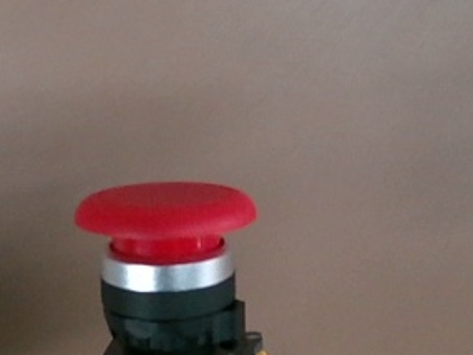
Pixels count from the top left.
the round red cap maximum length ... 3.6cm
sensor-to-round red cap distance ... 12.9cm
